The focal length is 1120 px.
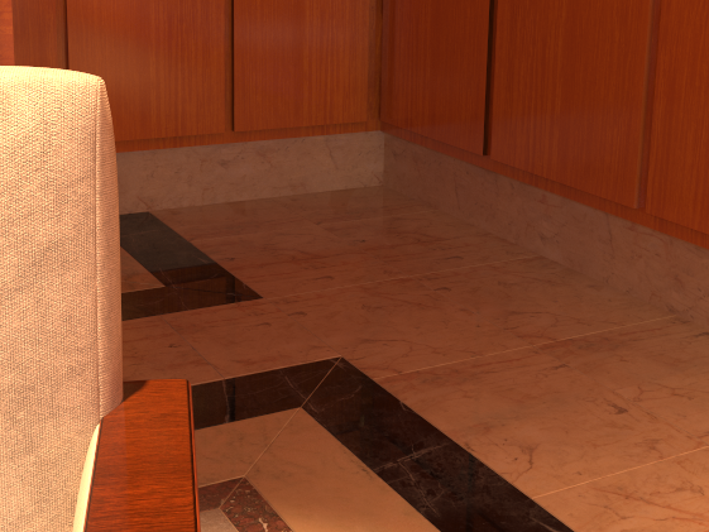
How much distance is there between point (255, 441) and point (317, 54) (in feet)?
7.42

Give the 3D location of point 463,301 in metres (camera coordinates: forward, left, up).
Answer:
(3.41, -0.33, -0.11)

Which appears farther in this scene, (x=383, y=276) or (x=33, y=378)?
(x=383, y=276)

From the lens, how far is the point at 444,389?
279 centimetres

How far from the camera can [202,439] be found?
2532mm

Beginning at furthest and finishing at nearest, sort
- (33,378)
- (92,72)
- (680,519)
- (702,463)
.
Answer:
(92,72)
(702,463)
(680,519)
(33,378)

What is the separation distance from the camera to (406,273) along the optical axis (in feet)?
12.0

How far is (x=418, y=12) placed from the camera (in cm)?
426

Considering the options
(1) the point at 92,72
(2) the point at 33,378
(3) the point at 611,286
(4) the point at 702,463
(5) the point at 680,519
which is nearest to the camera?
(2) the point at 33,378

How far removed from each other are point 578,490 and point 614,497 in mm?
74

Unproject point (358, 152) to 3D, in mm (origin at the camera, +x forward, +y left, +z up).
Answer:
(4695, -16, 479)

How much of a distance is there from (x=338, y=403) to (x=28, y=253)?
1.55 meters

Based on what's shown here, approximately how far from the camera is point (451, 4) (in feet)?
13.3

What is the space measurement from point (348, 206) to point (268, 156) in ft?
1.27

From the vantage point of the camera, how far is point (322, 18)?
439 cm

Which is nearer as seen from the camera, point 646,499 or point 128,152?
point 646,499

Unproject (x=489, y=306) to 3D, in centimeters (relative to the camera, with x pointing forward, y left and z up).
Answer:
(337, -41, -12)

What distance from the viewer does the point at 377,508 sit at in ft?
7.41

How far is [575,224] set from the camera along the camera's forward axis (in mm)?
3682

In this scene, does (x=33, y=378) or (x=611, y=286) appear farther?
(x=611, y=286)

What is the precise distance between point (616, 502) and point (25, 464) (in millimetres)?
1374

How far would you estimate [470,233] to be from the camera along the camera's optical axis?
162 inches

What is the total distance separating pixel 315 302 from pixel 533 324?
25.7 inches
